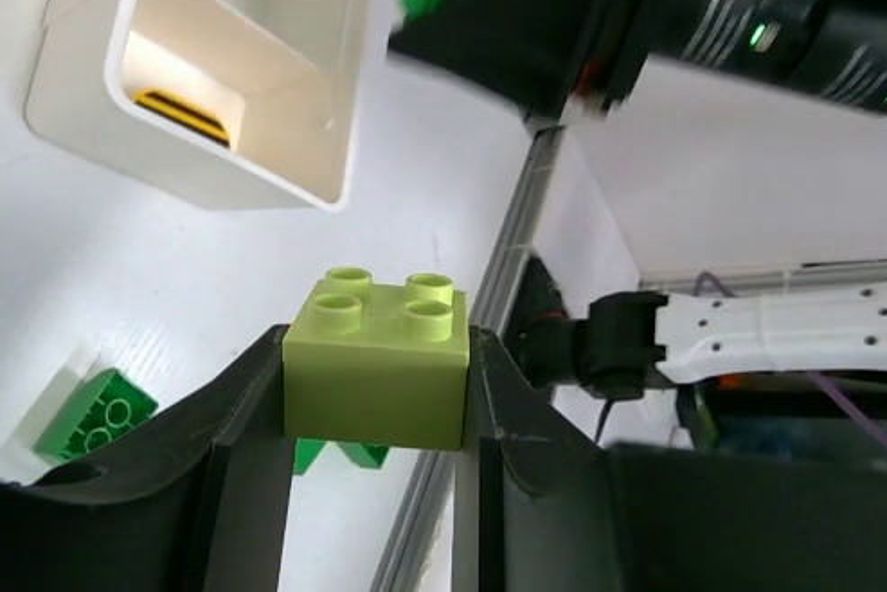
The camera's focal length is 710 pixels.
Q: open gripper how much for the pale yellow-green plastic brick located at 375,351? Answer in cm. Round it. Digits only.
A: 3
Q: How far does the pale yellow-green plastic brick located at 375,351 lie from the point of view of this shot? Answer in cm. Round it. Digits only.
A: 12
